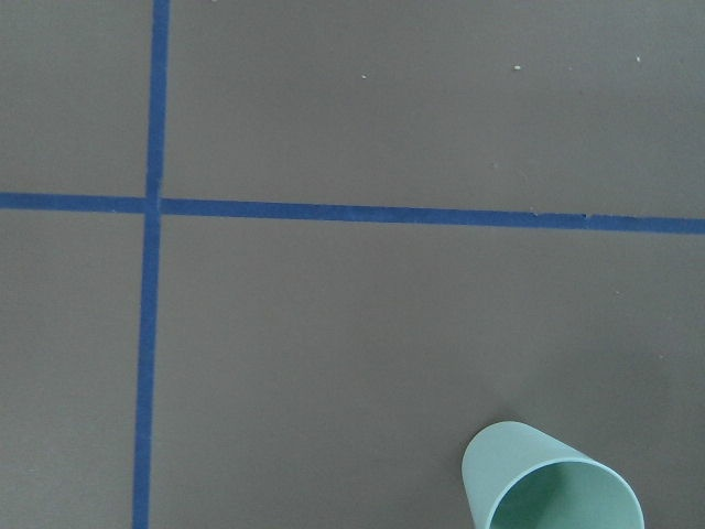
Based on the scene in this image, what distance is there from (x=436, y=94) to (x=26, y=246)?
25.9 cm

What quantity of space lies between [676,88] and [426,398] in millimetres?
246

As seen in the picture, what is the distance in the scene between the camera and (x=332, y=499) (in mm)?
312

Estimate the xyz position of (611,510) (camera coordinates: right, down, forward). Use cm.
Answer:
(13.4, 12.6, 26.4)

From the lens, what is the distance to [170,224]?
0.304 metres

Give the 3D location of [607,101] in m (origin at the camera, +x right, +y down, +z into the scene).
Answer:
(0.156, -0.102, 0.314)

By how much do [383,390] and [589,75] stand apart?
0.230m

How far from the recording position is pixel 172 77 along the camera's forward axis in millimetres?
302

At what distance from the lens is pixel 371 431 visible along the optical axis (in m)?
0.312

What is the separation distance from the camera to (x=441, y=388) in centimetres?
31.4

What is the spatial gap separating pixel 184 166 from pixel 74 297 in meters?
0.101

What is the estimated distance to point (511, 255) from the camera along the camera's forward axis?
0.314m

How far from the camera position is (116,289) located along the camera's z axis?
0.994 ft

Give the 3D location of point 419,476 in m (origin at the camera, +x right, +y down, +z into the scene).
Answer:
(0.041, 0.128, 0.314)

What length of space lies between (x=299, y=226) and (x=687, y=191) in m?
0.242

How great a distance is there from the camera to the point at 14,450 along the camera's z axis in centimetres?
30.2

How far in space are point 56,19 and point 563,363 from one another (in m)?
0.367

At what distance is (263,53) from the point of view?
0.997ft
